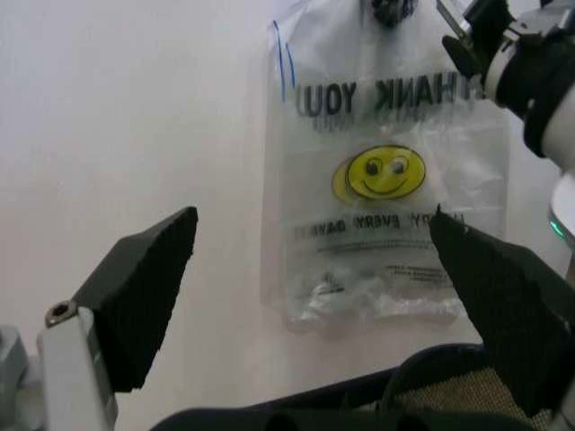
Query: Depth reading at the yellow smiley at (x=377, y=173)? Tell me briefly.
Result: The yellow smiley at (x=377, y=173) has a depth from the camera of 425 millimetres.
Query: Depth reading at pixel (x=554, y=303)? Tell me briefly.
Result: Pixel (x=554, y=303) has a depth from the camera of 73 millimetres.
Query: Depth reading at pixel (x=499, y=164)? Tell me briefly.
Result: Pixel (x=499, y=164) has a depth from the camera of 403 millimetres.
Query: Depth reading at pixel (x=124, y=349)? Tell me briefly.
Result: Pixel (x=124, y=349) has a depth from the camera of 79 millimetres.
